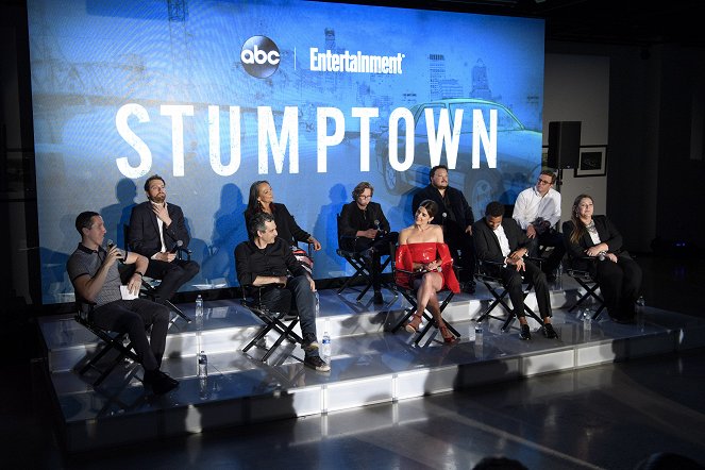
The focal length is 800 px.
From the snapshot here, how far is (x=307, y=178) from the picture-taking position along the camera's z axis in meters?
7.97

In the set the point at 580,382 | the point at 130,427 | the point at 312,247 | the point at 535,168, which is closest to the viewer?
the point at 130,427

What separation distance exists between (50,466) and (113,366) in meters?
1.03

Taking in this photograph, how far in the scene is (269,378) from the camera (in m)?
5.65

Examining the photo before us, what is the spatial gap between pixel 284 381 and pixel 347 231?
2.24 meters

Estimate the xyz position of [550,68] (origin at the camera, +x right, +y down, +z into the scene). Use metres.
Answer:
(2.64, -2.22, 10.66)

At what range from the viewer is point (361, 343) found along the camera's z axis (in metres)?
6.63

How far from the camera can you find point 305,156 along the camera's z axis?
26.0 ft

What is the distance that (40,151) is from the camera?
6.79 meters

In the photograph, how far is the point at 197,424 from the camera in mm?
5129

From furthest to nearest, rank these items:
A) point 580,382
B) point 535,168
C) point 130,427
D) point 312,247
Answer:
point 535,168 → point 312,247 → point 580,382 → point 130,427

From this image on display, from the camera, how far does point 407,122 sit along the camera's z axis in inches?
332

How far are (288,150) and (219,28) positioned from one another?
4.32 ft

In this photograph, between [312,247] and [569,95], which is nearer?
[312,247]

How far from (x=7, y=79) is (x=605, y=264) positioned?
5518 mm

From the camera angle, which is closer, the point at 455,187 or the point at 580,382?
the point at 580,382

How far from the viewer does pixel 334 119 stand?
8039mm

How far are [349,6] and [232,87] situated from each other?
151 cm

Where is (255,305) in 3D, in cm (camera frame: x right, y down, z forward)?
(-73, 53, 605)

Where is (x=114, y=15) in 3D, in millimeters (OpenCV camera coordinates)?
(-2069, -1908, 6949)

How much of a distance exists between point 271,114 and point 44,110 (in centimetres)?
206

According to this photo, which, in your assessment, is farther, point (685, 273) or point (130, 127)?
point (685, 273)

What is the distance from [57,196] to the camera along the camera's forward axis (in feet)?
22.6
